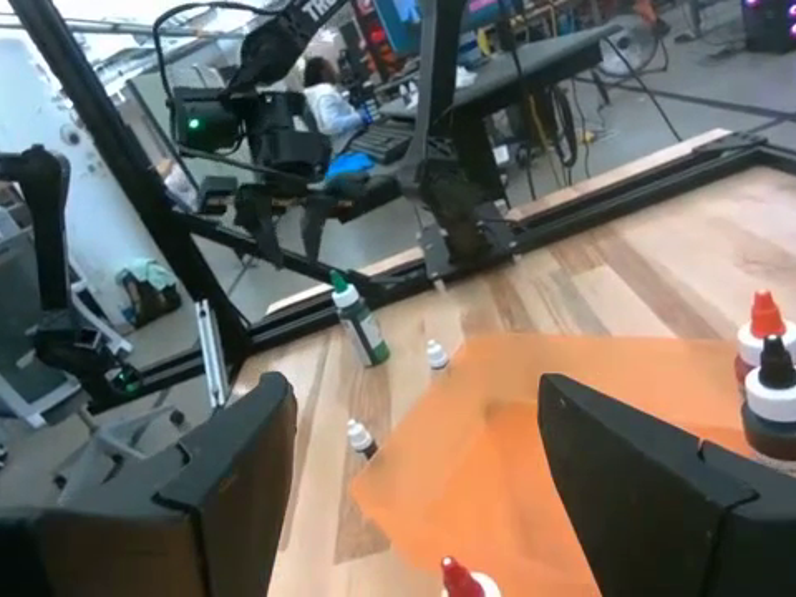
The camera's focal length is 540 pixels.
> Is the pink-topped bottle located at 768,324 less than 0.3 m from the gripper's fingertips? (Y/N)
Y
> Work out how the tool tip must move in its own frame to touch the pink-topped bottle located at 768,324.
0.196 m right; 0.051 m down; 0.157 m forward
